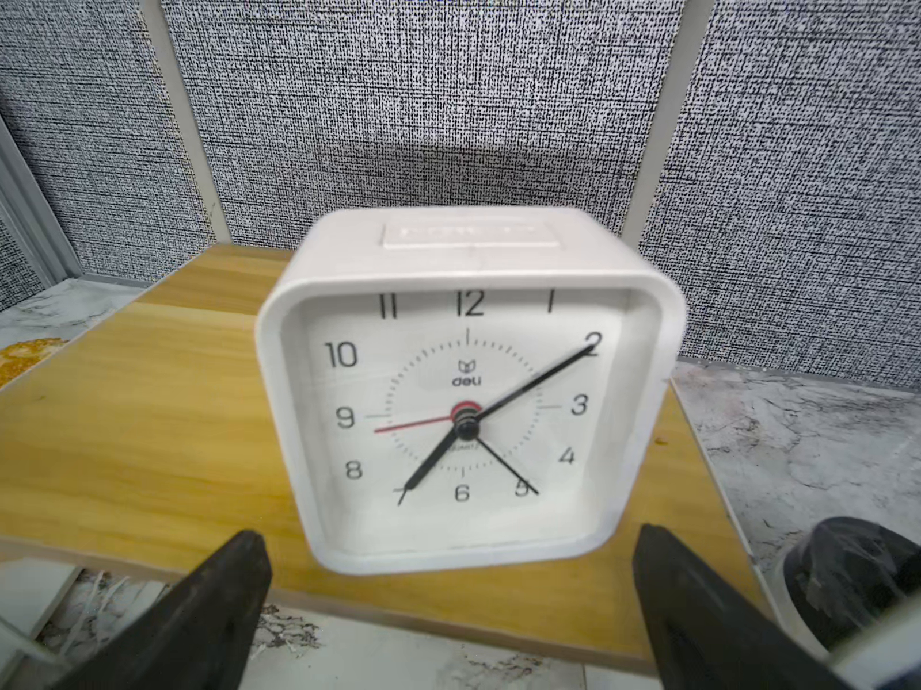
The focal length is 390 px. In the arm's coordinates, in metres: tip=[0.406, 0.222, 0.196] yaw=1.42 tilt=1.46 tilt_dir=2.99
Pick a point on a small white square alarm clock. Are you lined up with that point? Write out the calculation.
Small white square alarm clock: at (469, 389)
Where the gripper would land if lowered straight down: (453, 605)
Gap right in the image ≈ 0.005 m
Gap up in the image ≈ 0.023 m
Image right, in the arm's axes = (cos(yaw), sin(yaw)) = (cos(1.42), sin(1.42)) = (0.150, 0.989)
Image up, in the arm's axes = (-sin(yaw), cos(yaw)) = (-0.989, 0.150)
Move = gap right * image right + gap up * image up = 0.005 * (0.150, 0.989) + 0.023 * (-0.989, 0.150) = (-0.022, 0.008) m
Goal = tip + move = (0.406, 0.222) + (-0.022, 0.008) = (0.384, 0.230) m
Length of the move = sqrt((-0.022)^2 + 0.008^2) = 0.023 m
Lined up (within 0.02 m)? 0.023 >= 0.02, so no
